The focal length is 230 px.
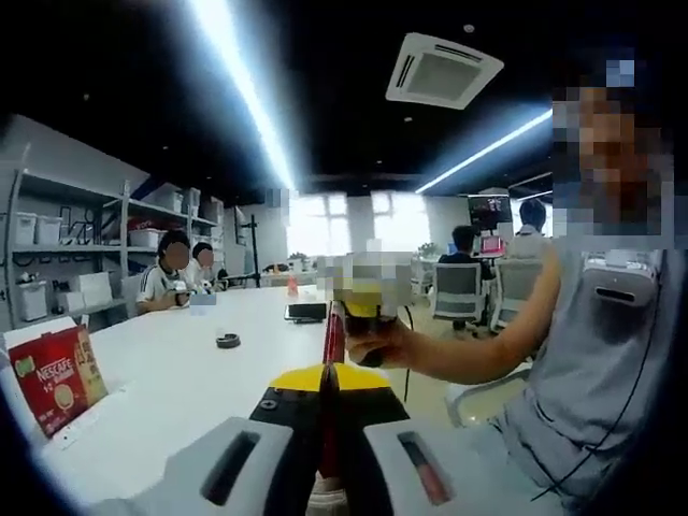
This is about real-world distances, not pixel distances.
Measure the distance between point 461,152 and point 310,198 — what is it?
350.7cm

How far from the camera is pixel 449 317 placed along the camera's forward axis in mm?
1917

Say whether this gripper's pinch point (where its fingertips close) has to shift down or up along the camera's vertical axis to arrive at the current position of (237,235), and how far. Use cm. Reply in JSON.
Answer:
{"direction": "up", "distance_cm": 28.6}

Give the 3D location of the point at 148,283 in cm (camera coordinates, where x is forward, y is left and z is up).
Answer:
(114.4, 128.2, -15.2)

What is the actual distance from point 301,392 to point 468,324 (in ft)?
9.056

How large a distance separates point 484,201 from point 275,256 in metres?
4.323

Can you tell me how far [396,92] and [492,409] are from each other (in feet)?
8.049

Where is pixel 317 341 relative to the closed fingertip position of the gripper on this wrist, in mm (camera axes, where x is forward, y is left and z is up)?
(551, 58, -200)

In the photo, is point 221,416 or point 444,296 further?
point 444,296

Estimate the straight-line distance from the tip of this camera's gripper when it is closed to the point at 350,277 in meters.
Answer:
0.086

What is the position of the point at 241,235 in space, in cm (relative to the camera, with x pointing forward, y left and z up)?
(206.7, 93.3, 24.3)

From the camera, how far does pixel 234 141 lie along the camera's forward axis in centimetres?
274.6

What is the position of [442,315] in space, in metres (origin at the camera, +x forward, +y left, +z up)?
(1.951, -1.003, -0.520)

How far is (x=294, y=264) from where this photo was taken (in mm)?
3793

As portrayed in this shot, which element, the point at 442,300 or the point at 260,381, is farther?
the point at 442,300

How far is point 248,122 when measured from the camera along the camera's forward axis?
2374 mm

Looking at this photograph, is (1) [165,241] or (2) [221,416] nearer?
(2) [221,416]

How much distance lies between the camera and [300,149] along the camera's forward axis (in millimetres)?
3339

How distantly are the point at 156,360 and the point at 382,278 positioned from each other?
2.234ft

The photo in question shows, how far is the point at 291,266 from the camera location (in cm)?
383.2

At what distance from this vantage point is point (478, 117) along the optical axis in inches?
86.04

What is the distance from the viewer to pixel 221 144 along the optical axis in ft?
8.955

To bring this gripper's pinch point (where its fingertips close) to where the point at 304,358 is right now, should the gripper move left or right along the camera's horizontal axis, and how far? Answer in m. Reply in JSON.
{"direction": "left", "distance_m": 0.083}

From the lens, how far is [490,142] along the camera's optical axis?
278.7cm

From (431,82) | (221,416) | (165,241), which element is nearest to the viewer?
(221,416)

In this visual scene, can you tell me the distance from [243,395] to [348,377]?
1.326ft

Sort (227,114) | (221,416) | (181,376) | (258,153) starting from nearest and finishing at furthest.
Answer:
(221,416)
(181,376)
(227,114)
(258,153)
